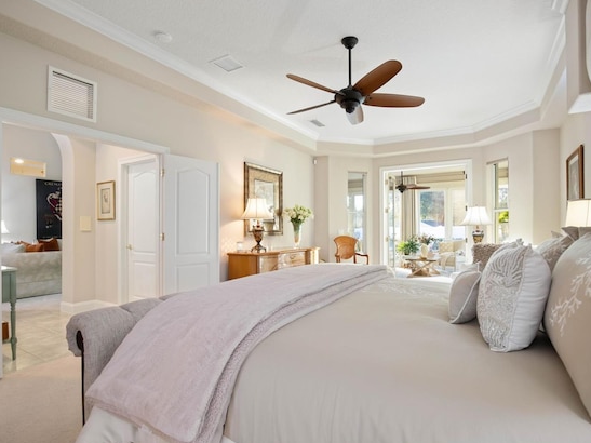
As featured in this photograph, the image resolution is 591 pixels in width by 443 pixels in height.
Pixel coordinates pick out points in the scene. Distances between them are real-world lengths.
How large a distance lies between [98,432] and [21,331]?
11.3 ft

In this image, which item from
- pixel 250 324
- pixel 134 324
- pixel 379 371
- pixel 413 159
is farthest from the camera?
pixel 413 159

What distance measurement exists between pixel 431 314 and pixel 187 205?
10.1 ft

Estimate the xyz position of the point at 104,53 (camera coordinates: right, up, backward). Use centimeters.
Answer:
(-164, 145, -295)

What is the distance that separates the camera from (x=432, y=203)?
364 inches

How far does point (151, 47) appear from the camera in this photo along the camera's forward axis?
3.24 meters

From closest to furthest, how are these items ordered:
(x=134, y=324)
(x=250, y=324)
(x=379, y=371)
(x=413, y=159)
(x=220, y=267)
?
(x=379, y=371) → (x=250, y=324) → (x=134, y=324) → (x=220, y=267) → (x=413, y=159)

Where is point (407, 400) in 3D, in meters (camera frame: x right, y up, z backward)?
(0.30, -0.47, -0.86)

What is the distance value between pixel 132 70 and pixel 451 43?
2.97 m

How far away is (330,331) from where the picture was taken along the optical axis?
1.26 metres

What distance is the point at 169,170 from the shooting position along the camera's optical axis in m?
3.71

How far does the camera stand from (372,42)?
3028 mm

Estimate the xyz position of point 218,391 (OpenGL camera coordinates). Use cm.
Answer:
(-25, -56, -111)

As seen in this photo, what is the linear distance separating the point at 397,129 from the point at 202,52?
351 centimetres

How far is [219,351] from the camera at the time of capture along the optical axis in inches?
45.5

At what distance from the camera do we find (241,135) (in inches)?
187

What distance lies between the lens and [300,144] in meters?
5.67

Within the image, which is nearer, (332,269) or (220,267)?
(332,269)

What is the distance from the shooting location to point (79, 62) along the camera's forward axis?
3.02 meters

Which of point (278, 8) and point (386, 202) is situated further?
point (386, 202)

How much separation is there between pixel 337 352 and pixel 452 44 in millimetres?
3148

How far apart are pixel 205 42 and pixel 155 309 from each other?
103 inches

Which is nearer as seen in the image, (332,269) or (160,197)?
(332,269)
